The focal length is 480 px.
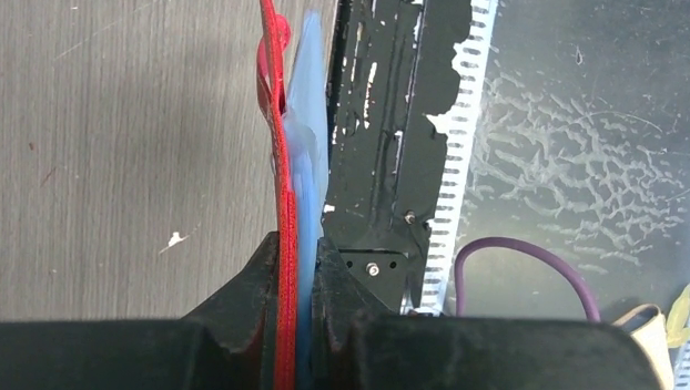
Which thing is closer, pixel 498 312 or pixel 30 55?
pixel 30 55

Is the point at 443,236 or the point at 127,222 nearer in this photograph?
the point at 127,222

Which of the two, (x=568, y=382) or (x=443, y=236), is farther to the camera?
(x=443, y=236)

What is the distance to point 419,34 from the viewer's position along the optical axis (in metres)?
0.38

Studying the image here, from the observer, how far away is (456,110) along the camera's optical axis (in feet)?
1.32

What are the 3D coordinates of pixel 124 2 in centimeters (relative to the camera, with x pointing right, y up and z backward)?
(-14.2, 12.4, -29.4)

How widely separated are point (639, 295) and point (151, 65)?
0.54 meters

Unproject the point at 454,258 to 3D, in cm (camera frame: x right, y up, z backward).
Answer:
(9.5, -5.6, -43.5)

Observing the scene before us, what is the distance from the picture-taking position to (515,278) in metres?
0.47

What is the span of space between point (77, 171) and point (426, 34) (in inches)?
10.83

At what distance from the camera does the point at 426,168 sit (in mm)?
403

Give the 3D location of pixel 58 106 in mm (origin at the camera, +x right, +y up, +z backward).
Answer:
(-185, 57, -291)

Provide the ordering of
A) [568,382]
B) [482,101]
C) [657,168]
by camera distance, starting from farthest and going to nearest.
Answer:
[657,168] > [482,101] > [568,382]

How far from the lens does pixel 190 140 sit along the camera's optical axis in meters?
0.33

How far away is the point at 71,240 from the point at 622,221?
1.649ft

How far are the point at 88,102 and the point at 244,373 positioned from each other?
0.29 meters

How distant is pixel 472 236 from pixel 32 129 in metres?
0.35

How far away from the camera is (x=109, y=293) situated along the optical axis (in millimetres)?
328

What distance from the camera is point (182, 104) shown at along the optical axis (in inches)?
12.64

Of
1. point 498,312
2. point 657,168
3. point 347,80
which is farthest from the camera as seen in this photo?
point 657,168

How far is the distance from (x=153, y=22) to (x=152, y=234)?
14.5cm

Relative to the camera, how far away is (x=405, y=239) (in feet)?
1.34

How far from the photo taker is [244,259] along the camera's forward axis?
0.36 meters
